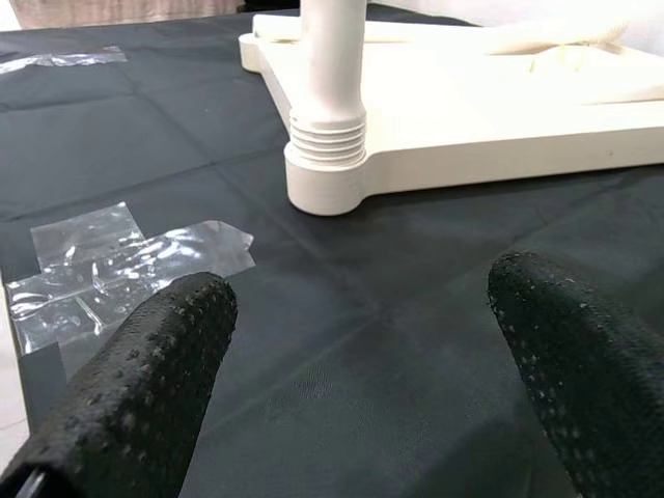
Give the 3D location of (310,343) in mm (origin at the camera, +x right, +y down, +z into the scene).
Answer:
(-10, 41, 186)

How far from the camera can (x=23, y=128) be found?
0.352m

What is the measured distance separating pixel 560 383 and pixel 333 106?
18.5 cm

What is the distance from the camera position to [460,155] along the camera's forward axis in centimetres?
27.5

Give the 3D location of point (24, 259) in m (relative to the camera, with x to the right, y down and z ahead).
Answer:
(-0.166, 0.005, 0.224)

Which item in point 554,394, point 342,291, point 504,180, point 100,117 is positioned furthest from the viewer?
point 100,117

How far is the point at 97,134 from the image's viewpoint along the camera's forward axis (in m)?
0.348

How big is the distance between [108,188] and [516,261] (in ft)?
0.905

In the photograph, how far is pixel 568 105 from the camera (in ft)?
1.246

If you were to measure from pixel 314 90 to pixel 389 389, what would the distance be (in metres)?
0.153

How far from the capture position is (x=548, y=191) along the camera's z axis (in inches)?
11.72

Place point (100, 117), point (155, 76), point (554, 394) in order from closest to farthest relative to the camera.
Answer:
point (554, 394) → point (100, 117) → point (155, 76)

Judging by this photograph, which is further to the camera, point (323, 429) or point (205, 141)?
point (205, 141)

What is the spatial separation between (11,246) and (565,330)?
27.2 centimetres

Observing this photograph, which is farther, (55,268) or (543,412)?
(55,268)

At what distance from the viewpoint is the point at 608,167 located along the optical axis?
320 mm

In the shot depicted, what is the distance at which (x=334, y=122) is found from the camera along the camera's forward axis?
0.747ft

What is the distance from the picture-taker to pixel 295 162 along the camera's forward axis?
24.5 cm

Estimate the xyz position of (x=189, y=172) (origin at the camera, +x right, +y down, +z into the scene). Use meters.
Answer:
(-0.104, -0.056, 0.303)

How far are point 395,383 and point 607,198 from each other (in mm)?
225

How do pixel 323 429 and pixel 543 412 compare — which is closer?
pixel 543 412

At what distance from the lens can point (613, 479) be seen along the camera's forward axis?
64 millimetres

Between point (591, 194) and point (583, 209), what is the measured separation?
1.03 inches
